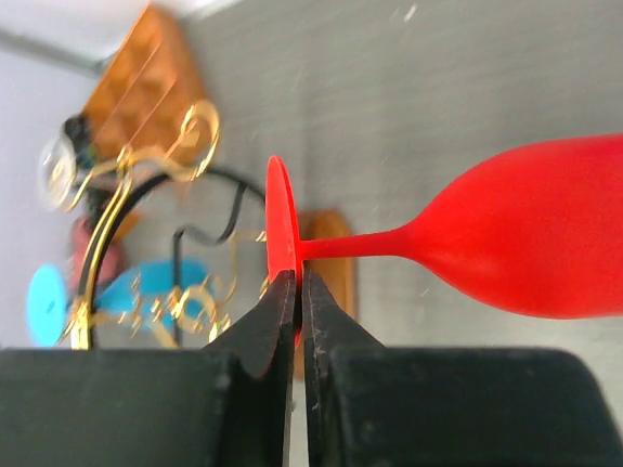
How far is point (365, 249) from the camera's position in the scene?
0.572 ft

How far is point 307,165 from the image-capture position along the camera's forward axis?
55.0cm

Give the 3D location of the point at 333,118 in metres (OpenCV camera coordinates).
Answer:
(0.027, -0.142, 0.526)

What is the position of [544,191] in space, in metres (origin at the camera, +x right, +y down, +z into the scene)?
(0.088, -0.016, 0.160)

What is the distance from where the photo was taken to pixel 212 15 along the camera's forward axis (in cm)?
67.0

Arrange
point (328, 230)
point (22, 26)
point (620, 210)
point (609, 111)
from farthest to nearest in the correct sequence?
1. point (22, 26)
2. point (328, 230)
3. point (609, 111)
4. point (620, 210)

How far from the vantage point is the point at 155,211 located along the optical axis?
753 millimetres

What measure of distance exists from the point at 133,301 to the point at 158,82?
45.7cm

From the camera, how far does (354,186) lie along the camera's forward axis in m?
0.507

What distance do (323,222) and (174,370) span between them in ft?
1.603

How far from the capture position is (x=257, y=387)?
0.054 m

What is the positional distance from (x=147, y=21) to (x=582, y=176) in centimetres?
75.5

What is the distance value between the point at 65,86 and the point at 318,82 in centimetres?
64.5

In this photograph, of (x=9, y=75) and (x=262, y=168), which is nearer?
(x=262, y=168)

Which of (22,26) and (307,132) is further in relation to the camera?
(22,26)

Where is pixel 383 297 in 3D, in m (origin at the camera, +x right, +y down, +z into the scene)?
(0.080, 0.072, 0.481)

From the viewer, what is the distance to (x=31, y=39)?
2.668 ft

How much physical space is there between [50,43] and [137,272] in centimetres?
66.5

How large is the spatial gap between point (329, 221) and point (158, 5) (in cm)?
49.4

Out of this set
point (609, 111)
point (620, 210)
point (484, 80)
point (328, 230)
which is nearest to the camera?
point (620, 210)

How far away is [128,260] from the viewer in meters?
0.806

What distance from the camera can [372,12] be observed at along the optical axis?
49.5cm
